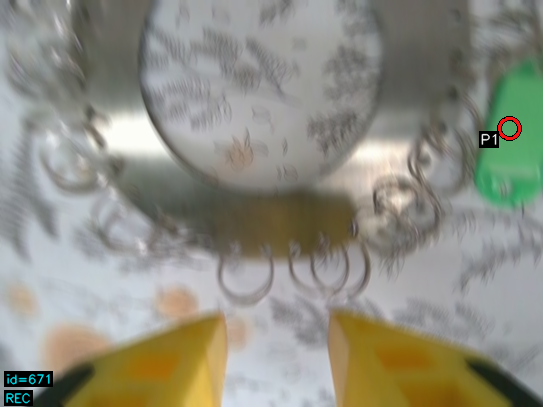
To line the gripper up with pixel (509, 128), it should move 79 mm to the right and 48 mm up.
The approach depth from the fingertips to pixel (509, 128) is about 42 mm.
